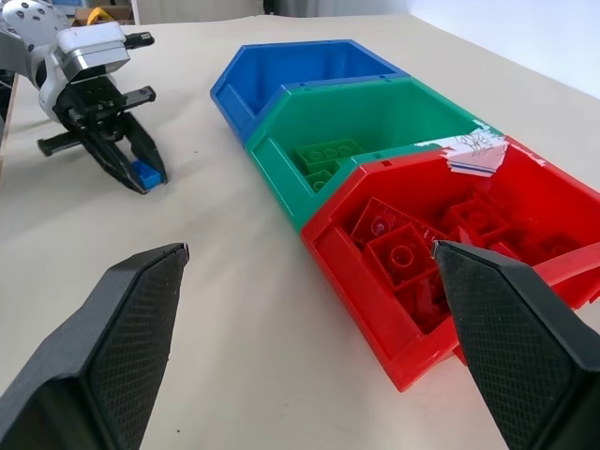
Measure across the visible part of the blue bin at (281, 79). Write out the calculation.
True size ≈ 17.7 cm
Endpoints: (217, 106), (361, 46)
Apparent size = √((361 − 217)² + (106 − 46)²) = 156 px
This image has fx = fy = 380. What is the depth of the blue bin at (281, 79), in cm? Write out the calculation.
Distance = focal length × true size / apparent size = 380 × 17.7 / 156 = 43.1 cm
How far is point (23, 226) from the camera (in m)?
0.279
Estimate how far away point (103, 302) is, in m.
0.067
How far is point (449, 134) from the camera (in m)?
0.325
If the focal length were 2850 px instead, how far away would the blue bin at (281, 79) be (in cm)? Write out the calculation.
Distance = focal length × true size / apparent size = 2850 × 17.7 / 156 = 323.4 cm
